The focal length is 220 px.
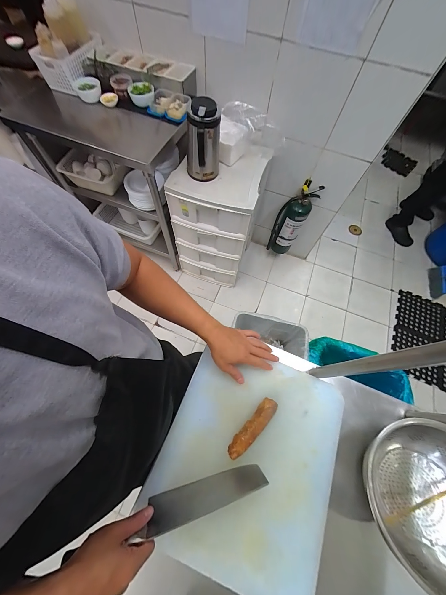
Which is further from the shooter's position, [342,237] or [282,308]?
[342,237]

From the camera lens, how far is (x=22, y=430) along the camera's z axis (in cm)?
17.2

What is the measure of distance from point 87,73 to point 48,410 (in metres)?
1.41

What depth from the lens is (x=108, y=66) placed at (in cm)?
89.6

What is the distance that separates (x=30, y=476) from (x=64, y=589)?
8.15 inches

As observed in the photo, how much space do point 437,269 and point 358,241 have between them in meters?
0.62

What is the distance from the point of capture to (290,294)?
5.357 ft

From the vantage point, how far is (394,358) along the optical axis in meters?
0.30

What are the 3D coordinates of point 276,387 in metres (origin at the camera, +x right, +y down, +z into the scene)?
(0.124, 0.210, 0.506)

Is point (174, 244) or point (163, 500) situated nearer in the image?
point (163, 500)

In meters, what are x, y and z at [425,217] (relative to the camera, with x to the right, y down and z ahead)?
(1.816, -0.717, 1.949)

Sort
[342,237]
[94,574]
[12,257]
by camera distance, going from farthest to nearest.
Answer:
[342,237]
[94,574]
[12,257]

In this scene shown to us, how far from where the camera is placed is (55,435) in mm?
203

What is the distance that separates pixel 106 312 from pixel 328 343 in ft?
3.29

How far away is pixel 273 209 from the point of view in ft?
4.68

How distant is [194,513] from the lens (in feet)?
1.18

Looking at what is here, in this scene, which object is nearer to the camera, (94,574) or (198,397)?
(94,574)

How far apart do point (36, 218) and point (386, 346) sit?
180.7 cm

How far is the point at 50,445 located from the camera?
201mm

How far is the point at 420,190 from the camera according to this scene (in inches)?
72.72

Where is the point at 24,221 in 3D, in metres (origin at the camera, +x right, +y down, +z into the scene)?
(-0.153, -0.058, 0.168)

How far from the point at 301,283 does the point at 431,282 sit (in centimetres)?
103.8

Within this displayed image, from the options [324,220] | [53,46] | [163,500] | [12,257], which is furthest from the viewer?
[324,220]
